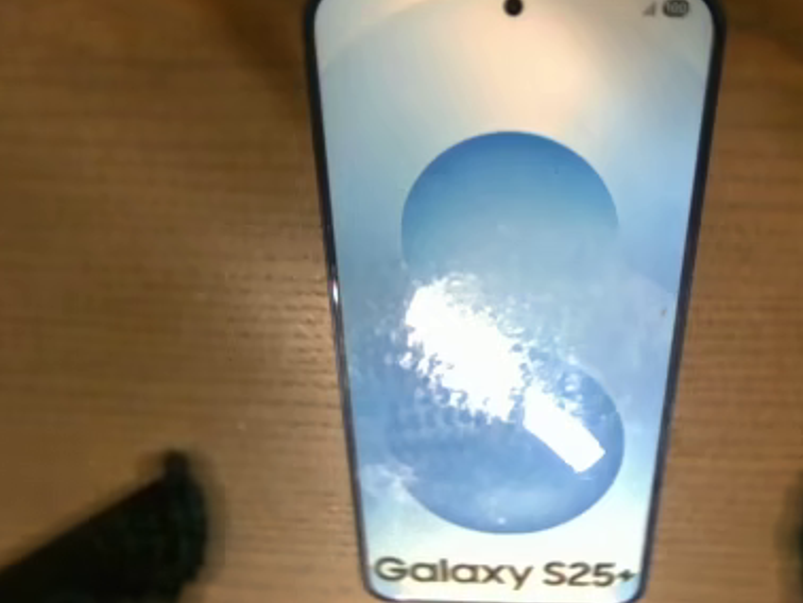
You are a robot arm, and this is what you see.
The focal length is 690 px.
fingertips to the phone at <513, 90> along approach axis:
61 mm
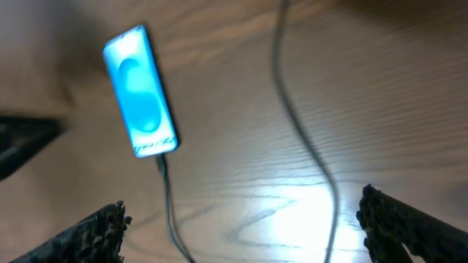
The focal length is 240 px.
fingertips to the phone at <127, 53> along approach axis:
237 mm
